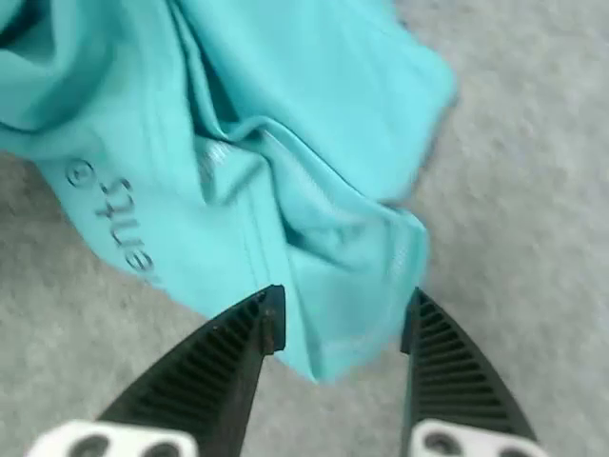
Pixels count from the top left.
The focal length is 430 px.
In this picture, how far from the camera is pixel x=9, y=375?
=> 20.8 cm
In this picture, how far from the camera is pixel x=255, y=56?
=> 19.0 cm
i need the depth for pixel x=516, y=30
=> 22.9 cm
